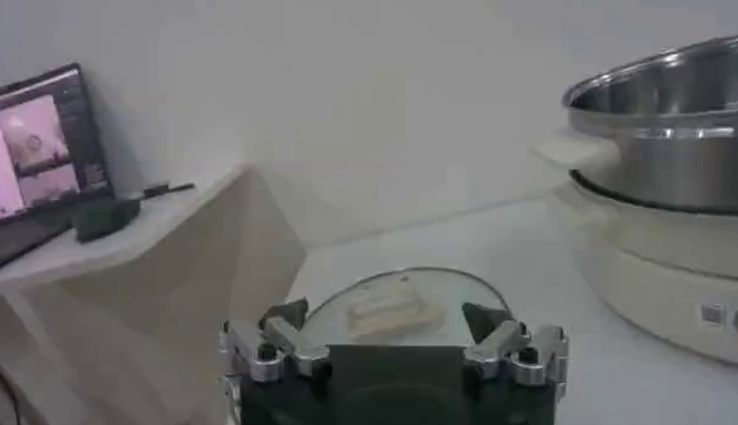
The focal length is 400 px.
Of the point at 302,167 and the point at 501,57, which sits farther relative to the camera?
the point at 302,167

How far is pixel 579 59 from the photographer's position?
0.63 m

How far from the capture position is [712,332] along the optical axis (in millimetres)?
320

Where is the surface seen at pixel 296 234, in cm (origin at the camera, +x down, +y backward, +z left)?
(4.4, -80.2, 14.5)

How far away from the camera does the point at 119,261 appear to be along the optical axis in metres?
0.44

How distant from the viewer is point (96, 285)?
903mm

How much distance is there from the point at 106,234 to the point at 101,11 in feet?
1.42

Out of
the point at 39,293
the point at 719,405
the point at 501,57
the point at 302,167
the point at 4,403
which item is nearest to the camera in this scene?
the point at 719,405

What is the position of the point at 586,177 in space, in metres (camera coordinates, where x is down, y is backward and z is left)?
(-0.034, -0.379, -0.209)

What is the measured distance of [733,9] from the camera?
581 mm

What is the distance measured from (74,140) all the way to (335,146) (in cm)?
47.9

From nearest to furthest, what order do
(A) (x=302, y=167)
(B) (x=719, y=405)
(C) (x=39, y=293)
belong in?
(B) (x=719, y=405) → (A) (x=302, y=167) → (C) (x=39, y=293)

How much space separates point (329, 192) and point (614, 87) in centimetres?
48.3

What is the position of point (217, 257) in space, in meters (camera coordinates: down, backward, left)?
(0.094, -0.842, 0.321)

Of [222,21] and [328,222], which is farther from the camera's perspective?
[328,222]

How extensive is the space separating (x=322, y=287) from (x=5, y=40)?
732mm

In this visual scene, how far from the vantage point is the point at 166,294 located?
0.89 metres

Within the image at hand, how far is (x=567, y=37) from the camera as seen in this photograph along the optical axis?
2.029 ft

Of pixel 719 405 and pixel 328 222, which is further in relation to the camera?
pixel 328 222

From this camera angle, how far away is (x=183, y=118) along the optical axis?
74.1 centimetres

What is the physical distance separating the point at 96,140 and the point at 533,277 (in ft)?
2.52

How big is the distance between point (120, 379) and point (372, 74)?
3.212ft

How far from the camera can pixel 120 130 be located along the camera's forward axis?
0.76 metres
